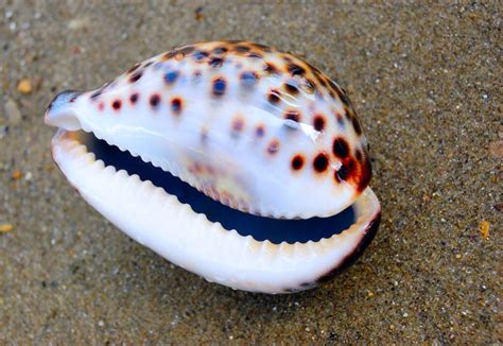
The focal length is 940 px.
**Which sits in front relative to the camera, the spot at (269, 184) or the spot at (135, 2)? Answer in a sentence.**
Out of the spot at (269, 184) and the spot at (135, 2), closest to the camera is the spot at (269, 184).

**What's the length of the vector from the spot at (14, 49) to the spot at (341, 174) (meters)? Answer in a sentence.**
The segment joining the spot at (14, 49) and the spot at (341, 174) has a length of 0.12 meters.

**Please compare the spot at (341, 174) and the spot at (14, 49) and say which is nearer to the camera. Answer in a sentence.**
Of the spot at (341, 174) and the spot at (14, 49), the shallower in depth is the spot at (341, 174).

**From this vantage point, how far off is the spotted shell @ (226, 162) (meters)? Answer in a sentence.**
The depth at the spotted shell @ (226, 162) is 0.21 meters.

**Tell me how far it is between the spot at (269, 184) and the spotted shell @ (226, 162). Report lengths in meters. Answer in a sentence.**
The distance of the spot at (269, 184) from the spotted shell @ (226, 162) is about 0.01 meters.

